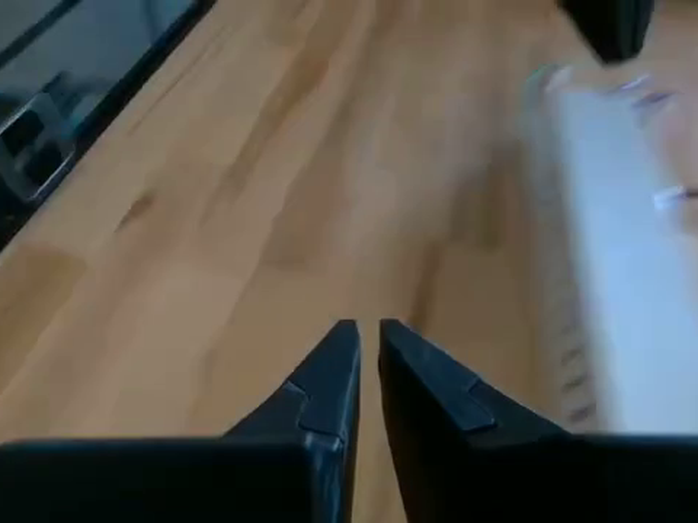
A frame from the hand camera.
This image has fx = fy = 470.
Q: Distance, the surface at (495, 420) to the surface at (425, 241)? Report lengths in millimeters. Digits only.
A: 225
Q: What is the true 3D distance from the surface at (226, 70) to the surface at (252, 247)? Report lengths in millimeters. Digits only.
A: 178
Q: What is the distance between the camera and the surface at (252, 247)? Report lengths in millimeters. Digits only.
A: 272
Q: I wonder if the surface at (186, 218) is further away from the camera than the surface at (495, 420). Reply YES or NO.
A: YES.
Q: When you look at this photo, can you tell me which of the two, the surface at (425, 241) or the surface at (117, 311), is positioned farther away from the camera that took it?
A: surface at (425, 241)
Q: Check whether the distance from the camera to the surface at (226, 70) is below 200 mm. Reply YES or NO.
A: NO.
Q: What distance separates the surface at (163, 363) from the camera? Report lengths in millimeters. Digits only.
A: 227
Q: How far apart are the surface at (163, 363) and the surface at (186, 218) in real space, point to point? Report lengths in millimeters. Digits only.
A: 93
